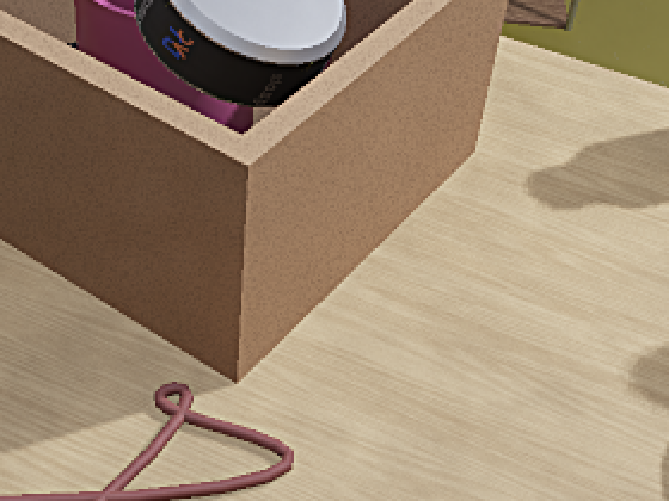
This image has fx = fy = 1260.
Operator: Depth reading at the can at pixel [237, 8]? Roughly is fine.
Robot: 0.50 m
Operator: how far away is the spot at pixel [82, 213] from the camera in this shot
Roughly is fine.
Robot: 0.52 m
Operator: More than 1 m between the camera and the spot at pixel [44, 275]? (yes/no)
Robot: no
Operator: Tell me the distance from the camera to the spot at pixel [562, 459]. Roughly is fine.
Robot: 0.51 m
Operator: How much distance separates the camera from the spot at pixel [70, 60]? Roughly is fine.
Robot: 0.48 m
Operator: Distance, the spot at pixel [44, 275] to the can at pixel [237, 8]? Roughly is fine.
Robot: 0.15 m
Operator: Distance between the spot at pixel [82, 213] and the spot at pixel [562, 459] please
Roughly is fine.
Robot: 0.22 m
